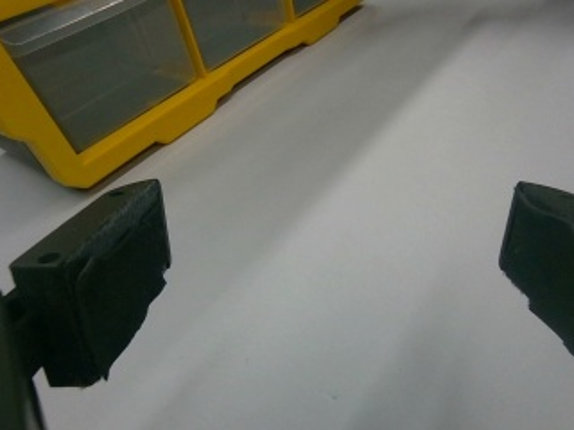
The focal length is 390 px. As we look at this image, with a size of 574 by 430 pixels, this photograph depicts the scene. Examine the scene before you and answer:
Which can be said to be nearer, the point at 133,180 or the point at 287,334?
the point at 287,334

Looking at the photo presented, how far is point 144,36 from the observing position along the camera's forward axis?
0.270m

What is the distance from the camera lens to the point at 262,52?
351mm

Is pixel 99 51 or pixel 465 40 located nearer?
pixel 99 51

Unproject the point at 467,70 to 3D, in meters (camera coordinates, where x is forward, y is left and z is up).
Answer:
(0.303, -0.145, 0.116)

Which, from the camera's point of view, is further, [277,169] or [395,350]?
[277,169]

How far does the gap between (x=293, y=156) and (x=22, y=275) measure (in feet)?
0.670

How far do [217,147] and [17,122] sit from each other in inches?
4.62

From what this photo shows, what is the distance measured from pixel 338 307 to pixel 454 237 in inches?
2.69

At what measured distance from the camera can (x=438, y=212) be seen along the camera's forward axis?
0.658 feet

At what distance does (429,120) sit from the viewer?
0.262 m

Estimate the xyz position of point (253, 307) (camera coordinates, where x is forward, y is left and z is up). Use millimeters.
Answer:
(180, 15, -42)

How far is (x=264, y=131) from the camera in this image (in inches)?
11.40

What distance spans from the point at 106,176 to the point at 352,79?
0.206 meters

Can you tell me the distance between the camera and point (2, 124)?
0.711 ft

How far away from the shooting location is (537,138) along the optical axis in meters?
0.229

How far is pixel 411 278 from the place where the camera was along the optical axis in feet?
0.572

